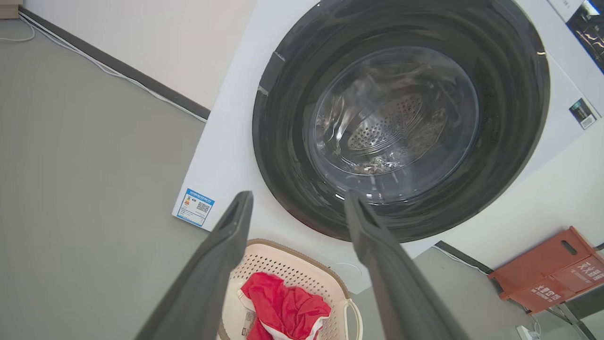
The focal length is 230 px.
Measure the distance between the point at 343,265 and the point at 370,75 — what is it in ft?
1.602

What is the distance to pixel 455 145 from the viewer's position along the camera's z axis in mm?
471

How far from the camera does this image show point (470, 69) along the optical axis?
1.213 feet

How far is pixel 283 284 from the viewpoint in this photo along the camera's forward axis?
62.2 centimetres

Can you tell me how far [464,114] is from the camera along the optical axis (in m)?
0.429

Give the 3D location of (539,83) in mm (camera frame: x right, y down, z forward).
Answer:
(376, -152, 345)

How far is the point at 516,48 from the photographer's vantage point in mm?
330

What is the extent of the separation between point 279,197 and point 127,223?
0.374 m

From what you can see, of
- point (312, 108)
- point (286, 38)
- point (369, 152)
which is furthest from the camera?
point (369, 152)

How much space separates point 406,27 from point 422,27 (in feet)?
0.074

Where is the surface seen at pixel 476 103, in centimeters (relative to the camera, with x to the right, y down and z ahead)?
(31.6, -13.8, 40.5)

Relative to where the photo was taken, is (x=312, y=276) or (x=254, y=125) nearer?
(x=254, y=125)

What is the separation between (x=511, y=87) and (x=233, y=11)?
2.827ft

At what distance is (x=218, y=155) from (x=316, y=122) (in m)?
0.222

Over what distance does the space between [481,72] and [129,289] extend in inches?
29.94

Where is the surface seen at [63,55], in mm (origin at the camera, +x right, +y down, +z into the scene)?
(-876, -462, 803)

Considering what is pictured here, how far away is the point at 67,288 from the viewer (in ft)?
1.320

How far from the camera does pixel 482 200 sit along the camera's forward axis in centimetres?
45.8

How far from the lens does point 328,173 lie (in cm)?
51.8

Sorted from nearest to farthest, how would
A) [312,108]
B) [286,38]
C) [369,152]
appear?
[286,38]
[312,108]
[369,152]

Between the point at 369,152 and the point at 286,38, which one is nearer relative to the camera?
the point at 286,38

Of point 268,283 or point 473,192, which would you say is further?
point 268,283

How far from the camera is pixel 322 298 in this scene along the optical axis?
1.970ft
